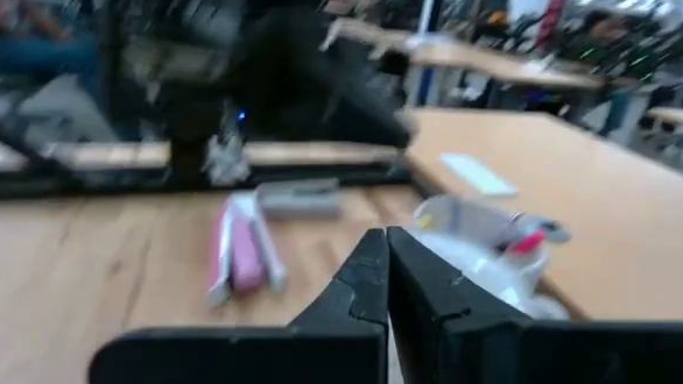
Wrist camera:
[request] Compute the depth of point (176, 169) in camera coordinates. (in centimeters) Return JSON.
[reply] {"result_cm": 55}
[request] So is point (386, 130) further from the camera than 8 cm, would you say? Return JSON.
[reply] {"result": true}
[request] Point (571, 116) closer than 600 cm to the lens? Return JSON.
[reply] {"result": true}
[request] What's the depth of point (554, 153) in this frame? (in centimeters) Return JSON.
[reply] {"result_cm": 96}
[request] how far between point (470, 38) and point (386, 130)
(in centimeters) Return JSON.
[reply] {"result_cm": 391}
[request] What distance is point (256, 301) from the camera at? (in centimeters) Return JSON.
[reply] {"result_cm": 39}
